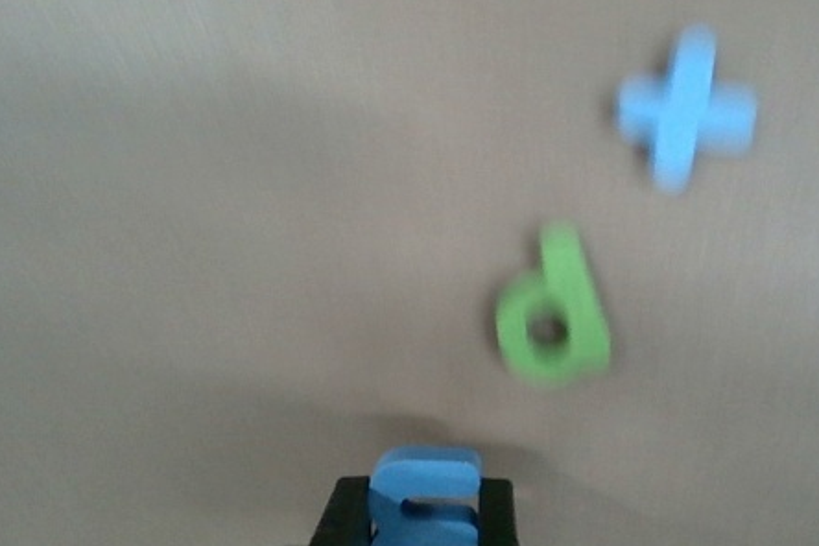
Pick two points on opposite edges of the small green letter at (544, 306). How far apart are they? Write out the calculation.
Physical span ≈ 2.3 cm
Opposite edges: (497, 322), (594, 291)
Span in pixels = √((594 − 497)² + (322 − 291)²) = 102 px
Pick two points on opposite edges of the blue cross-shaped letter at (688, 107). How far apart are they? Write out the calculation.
Physical span ≈ 2.3 cm
Opposite edges: (638, 142), (725, 83)
Span in pixels = √((725 − 638)² + (142 − 83)²) = 105 px
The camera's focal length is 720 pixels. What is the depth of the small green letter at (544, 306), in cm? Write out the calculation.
Distance from the camera = focal length × physical span / span in pixels = 720 × 2.3 / 102 = 16.2 cm
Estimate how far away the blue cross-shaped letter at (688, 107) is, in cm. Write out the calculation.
Distance from the camera = focal length × physical span / span in pixels = 720 × 2.3 / 105 = 15.8 cm
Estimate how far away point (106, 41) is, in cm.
16.5
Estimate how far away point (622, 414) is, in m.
0.172
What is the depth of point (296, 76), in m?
0.164
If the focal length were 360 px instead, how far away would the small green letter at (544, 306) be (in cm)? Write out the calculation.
Distance from the camera = focal length × physical span / span in pixels = 360 × 2.3 / 102 = 8.1 cm
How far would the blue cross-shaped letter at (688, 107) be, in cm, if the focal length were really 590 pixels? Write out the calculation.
Distance from the camera = focal length × physical span / span in pixels = 590 × 2.3 / 105 = 12.9 cm
